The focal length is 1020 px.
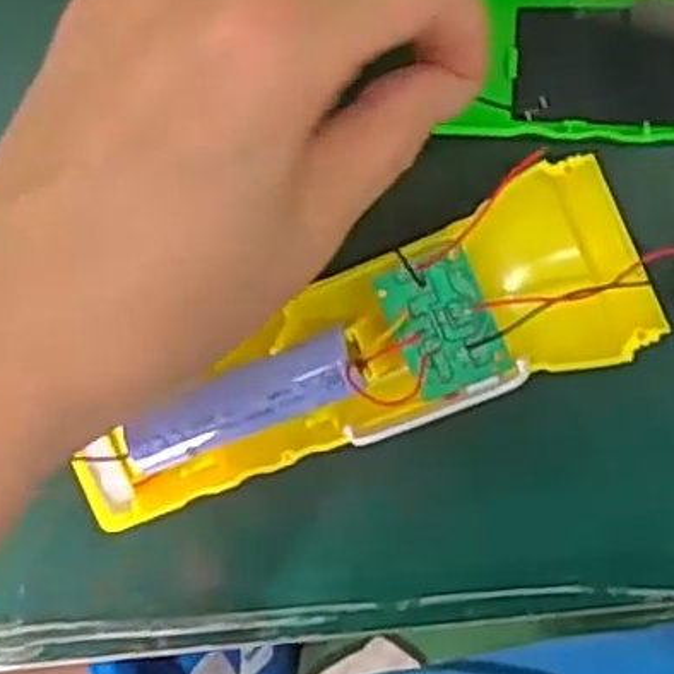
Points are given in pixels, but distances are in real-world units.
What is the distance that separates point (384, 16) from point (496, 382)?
0.10 meters

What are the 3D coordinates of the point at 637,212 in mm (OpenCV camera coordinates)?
(83, -34, 275)

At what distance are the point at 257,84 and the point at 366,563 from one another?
168 mm

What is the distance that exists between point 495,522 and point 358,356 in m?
0.07

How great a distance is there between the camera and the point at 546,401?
29.6 cm

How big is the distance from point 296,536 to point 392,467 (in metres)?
0.03

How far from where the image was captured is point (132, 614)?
1.042 feet

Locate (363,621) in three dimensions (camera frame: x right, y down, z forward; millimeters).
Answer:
(8, 80, 302)

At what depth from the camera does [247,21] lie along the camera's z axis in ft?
0.57

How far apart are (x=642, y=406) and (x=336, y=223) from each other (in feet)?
0.41

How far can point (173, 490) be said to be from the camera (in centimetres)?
29.2

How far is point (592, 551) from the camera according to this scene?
29.5 cm

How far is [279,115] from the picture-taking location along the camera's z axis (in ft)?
0.59

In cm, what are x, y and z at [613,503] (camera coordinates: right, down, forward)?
(7.8, 4.6, 29.3)

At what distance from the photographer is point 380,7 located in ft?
0.63

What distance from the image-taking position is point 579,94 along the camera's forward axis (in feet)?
1.00

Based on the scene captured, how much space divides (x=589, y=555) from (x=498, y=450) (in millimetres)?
38

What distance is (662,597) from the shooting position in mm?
290
